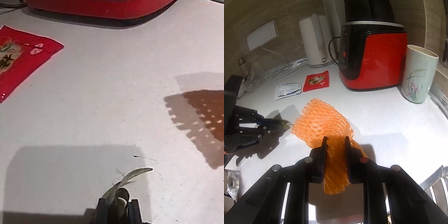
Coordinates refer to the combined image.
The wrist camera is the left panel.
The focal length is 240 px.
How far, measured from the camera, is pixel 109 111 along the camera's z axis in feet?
0.618

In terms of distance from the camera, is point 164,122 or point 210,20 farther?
point 210,20

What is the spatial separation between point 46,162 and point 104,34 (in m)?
0.158

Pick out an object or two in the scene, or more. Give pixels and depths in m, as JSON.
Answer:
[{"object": "red glossy sachet", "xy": [8, 63], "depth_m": 0.240}, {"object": "limp green leaf", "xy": [127, 178], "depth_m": 0.151}]

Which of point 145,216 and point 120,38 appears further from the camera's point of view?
point 120,38

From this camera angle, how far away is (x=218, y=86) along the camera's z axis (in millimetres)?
198

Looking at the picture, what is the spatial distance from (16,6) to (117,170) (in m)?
0.318

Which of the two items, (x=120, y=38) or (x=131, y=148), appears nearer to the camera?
(x=131, y=148)

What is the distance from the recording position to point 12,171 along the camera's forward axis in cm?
16.2

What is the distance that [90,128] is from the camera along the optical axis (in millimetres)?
180

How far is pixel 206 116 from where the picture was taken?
0.178 metres

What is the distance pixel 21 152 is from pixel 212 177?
140 mm

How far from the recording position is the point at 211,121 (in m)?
0.175

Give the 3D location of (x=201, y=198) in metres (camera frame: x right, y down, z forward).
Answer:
(0.058, 0.054, 0.138)

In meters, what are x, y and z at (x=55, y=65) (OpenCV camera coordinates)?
(-0.056, -0.046, 0.231)

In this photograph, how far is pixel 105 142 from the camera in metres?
0.171

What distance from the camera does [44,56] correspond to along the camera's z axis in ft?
0.789

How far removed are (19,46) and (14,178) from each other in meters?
0.164
